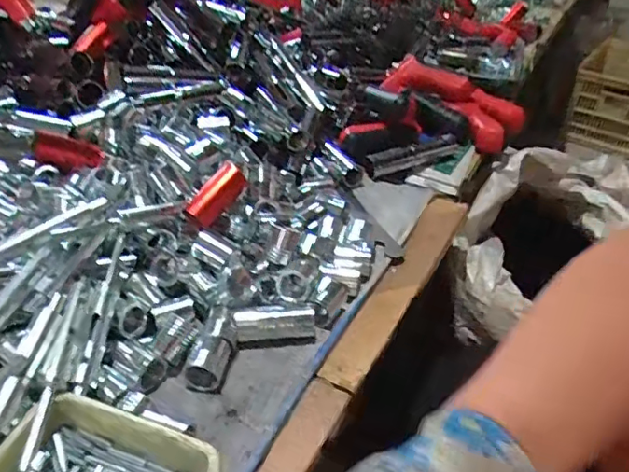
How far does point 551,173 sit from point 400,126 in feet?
0.787

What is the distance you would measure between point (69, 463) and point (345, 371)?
20.8 centimetres

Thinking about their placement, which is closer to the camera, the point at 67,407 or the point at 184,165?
the point at 67,407

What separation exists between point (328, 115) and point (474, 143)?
0.201 meters

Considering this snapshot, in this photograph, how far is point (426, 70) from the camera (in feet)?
2.641

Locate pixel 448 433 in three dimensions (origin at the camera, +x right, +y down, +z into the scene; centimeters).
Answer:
(6.8, 10.1, 28.5)

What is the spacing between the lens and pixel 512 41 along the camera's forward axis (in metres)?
1.075

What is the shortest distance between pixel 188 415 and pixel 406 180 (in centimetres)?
41.3

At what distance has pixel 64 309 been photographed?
0.417 meters

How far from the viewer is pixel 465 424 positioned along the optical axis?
0.940 ft

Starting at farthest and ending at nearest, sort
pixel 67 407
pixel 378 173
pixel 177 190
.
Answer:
1. pixel 378 173
2. pixel 177 190
3. pixel 67 407

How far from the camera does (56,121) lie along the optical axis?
610mm

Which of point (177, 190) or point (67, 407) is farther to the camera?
point (177, 190)

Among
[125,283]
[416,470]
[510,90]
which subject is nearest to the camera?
[416,470]

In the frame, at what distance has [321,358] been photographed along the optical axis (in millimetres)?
452

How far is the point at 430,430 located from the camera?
0.968 ft

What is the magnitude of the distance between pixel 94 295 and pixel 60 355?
2.26 inches

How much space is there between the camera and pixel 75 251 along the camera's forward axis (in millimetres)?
451

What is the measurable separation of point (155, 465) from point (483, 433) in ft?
0.699

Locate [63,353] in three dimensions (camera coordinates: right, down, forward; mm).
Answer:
(-177, 83, 395)

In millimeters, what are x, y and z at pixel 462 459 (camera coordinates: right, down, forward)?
(72, 109, 271)

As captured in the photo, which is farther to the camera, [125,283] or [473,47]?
[473,47]

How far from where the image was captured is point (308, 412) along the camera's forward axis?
420mm
